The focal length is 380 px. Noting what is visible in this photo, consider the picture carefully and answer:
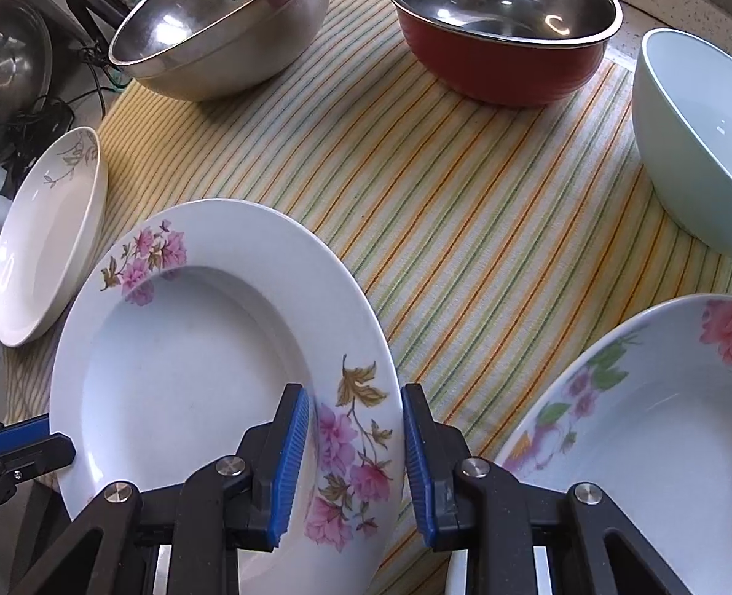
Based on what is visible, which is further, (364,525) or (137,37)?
(137,37)

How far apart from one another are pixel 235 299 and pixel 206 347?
1.10 inches

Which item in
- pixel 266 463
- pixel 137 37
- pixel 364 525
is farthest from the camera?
pixel 137 37

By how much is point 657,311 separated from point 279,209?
0.164m

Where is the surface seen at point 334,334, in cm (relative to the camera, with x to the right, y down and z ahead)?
(-1.0, 1.2, 12.3)

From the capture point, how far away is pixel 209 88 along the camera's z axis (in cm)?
17.3

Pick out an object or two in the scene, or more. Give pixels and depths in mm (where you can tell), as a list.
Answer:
- striped cloth [472, 214]: 153 mm
- pale green bowl [726, 147]
- large steel bowl [227, 11]

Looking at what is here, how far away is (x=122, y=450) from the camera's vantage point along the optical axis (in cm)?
16.0

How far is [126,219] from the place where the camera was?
0.209 meters

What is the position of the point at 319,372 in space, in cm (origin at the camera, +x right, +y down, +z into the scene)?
(-1.5, 2.5, 12.3)

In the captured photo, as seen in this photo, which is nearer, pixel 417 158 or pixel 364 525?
pixel 364 525

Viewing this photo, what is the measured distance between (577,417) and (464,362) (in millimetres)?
49

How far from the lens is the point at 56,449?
0.450ft

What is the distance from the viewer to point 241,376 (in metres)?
0.150

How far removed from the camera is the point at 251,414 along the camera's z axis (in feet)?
0.479

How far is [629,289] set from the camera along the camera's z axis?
0.423ft

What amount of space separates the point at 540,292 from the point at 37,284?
13.79 inches

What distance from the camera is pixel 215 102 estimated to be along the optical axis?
0.212m
